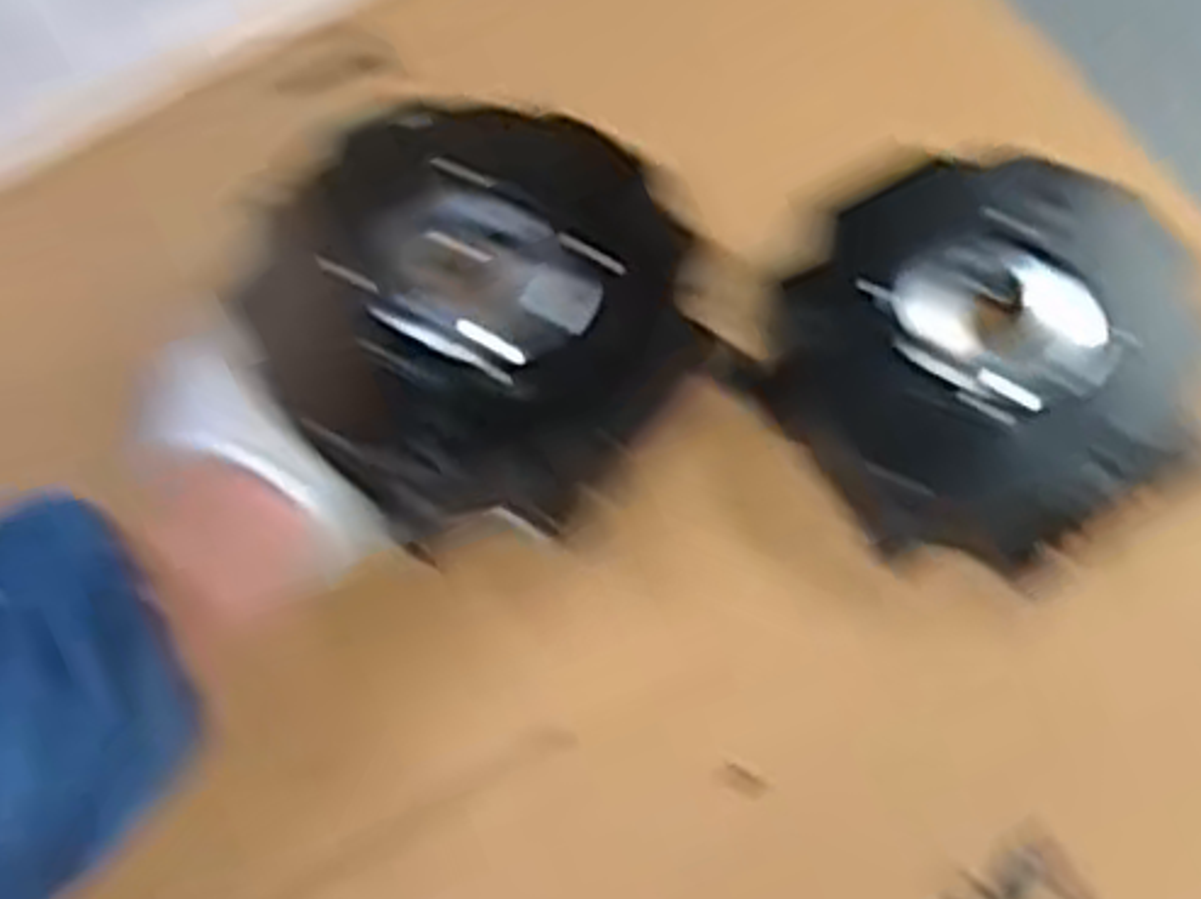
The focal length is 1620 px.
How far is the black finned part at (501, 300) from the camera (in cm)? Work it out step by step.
Endpoints: (326, 465), (640, 155)
Real size ≈ 16.5 cm
Size in pixels = √((640 - 326)² + (465 - 155)²) = 441 px
Depth = focal length · real size / size in pixels = 1620 · 16.5 / 441 = 60.6 cm
